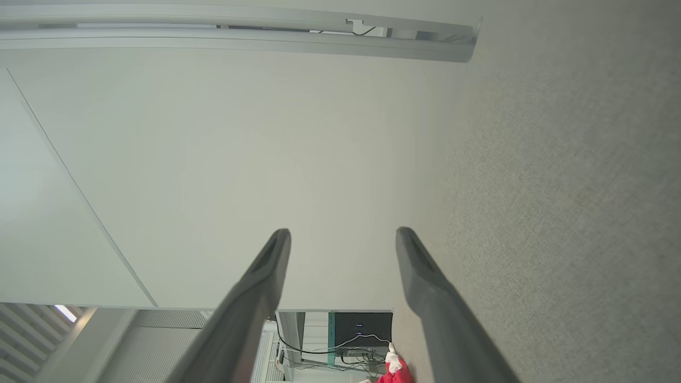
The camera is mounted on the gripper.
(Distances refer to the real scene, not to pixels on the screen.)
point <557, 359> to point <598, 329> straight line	3.9 cm.
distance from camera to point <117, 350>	188.4 cm.
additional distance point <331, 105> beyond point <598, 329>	46.9 cm.
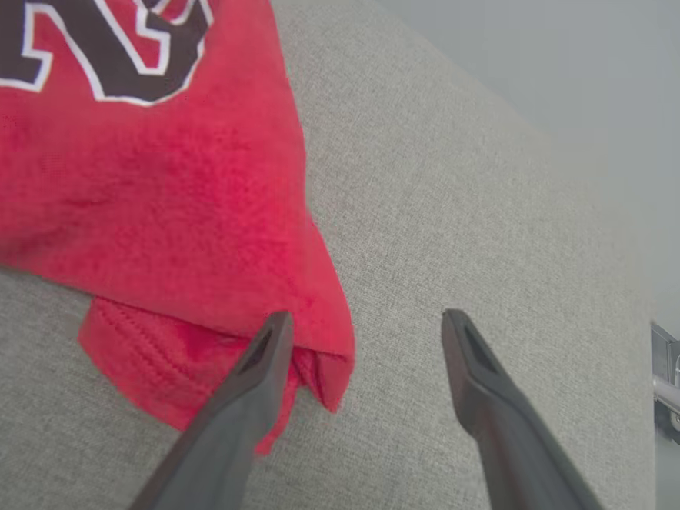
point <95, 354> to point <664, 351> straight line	99.6 cm.
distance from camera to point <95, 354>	12.0 cm.
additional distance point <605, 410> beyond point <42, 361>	9.1 cm.
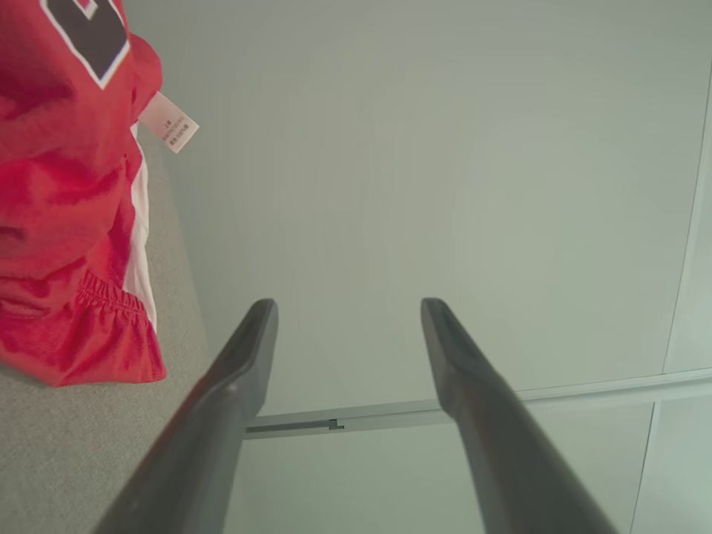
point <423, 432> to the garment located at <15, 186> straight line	84.9 cm.
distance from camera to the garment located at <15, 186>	13.0 cm.
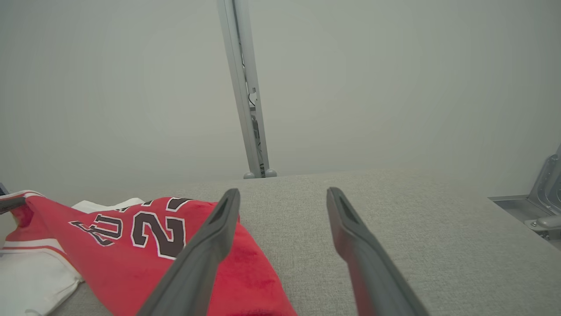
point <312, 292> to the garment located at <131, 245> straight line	19.3 cm.
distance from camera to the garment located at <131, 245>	22.7 cm.
